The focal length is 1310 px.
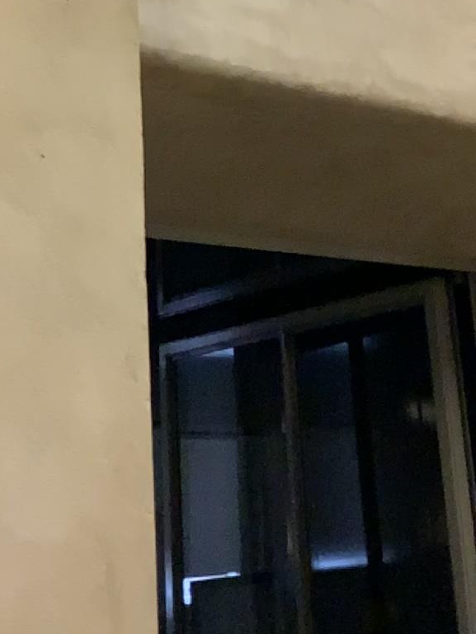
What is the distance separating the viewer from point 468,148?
3300mm

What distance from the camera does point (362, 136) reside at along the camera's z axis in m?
3.12

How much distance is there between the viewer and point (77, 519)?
2139mm

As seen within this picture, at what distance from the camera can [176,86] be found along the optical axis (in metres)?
2.75

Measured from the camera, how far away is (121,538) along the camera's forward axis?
217 cm

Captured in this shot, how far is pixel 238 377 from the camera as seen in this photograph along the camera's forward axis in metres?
4.74

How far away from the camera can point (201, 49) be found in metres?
2.74
